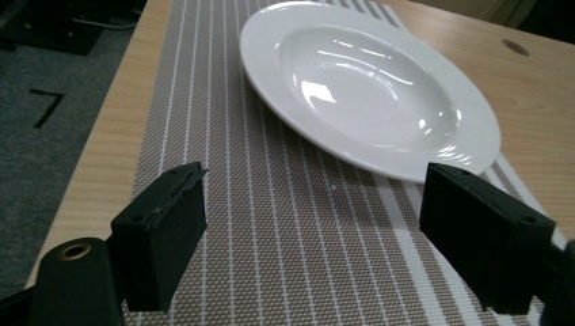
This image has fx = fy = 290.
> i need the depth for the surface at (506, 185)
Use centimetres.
24.1 centimetres or so.
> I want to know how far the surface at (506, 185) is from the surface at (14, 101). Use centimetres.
approx 117.3 centimetres
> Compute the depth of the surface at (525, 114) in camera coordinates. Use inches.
I'd say 13.3 inches.
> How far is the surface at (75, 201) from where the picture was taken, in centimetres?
I'd say 14.3 centimetres.
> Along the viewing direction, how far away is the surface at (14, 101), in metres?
0.854 metres, roughly.
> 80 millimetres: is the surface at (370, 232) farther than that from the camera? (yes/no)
Yes
